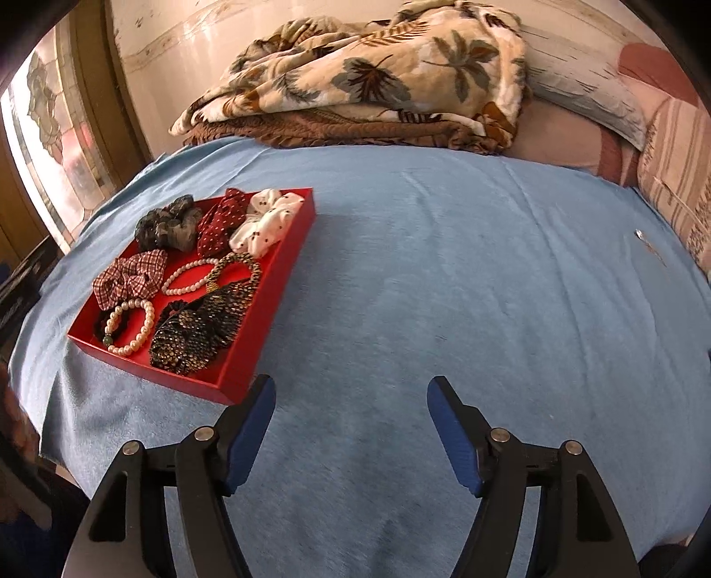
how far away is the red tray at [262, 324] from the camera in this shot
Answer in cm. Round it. 20 centimetres
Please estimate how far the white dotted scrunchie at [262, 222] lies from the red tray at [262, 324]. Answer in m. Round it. 0.10 metres
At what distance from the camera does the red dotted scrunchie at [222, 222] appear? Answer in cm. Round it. 24 centimetres
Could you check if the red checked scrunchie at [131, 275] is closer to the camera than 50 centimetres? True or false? True
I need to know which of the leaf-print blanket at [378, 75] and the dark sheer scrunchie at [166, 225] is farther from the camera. The leaf-print blanket
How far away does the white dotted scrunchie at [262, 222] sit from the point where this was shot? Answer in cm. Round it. 24 centimetres
